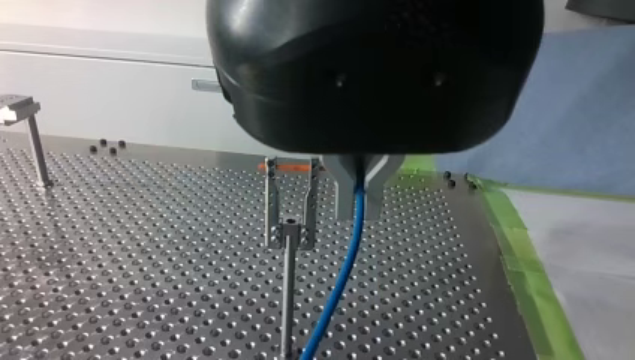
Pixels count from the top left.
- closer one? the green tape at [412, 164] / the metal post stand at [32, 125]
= metal post stand
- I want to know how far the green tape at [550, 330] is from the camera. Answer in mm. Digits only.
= 400
